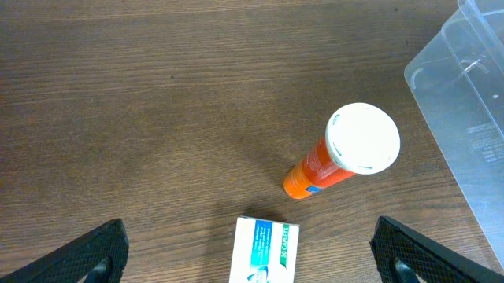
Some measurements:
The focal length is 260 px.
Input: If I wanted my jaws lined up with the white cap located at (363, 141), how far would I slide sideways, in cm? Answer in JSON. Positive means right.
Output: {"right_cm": 5}
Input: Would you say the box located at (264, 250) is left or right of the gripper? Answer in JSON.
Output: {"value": "right"}
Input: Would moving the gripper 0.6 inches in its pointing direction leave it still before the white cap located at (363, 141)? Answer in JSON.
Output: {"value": true}
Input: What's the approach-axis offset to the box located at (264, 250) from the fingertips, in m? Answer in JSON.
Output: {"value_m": 0.07}
